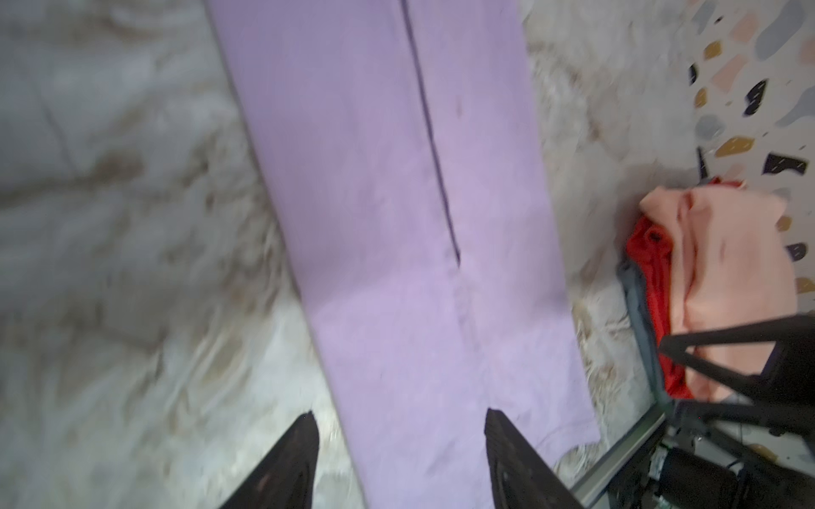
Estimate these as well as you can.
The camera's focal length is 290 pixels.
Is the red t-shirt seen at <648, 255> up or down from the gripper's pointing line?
down
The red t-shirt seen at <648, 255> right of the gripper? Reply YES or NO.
YES
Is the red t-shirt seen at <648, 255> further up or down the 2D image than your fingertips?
up
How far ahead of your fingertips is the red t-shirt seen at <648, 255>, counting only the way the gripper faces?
8.5in
